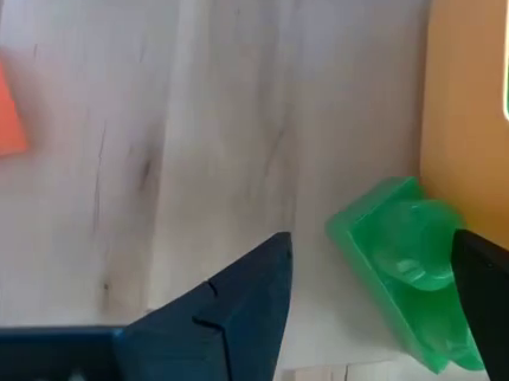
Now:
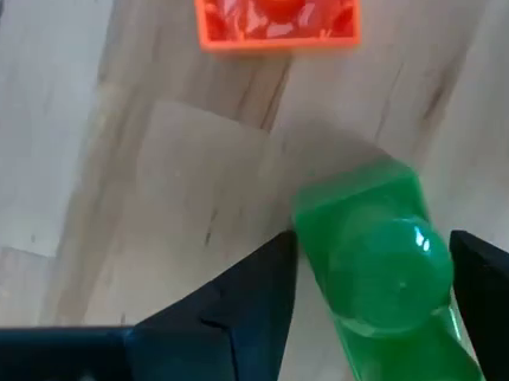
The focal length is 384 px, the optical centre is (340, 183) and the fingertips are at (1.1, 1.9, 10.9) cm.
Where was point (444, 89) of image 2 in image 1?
[152, 159]
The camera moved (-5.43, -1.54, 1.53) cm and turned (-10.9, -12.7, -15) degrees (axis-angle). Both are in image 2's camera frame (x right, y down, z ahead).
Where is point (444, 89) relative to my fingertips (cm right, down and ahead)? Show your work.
Same point in image 1: (152, 159)
Lens distortion: small
Corrected for the turn = (152, 159) rotated by (10.9, 12.7, 15) degrees = (264, 53)
Disparity in x = 264 - 444 = -180 px
Pixels from centre = 264 - 340 = -76 px
Depth = (focal length * move right - pixels from centre * move ahead) / disparity = (384 * (-5.43) - (-76) * 1.53) / (-180) = (-2085.12 - (-116.28)) / (-180) = -1968.84 / (-180) = 10.9 cm
Right of the camera = (x - centre x) * depth / focal length = (444 - 340) * 10.9 / 384 = 3.0 cm
Down from the camera = (y - centre y) * depth / focal length = (89 - 183) * 10.9 / 384 = -2.7 cm
From the fingertips = (right, down, depth) - fingertips = (3.0, -2.7, 10.9) - (1.1, 1.9, 10.9) = (1.9, -4.6, 0.0) cm
Between the fingers? no
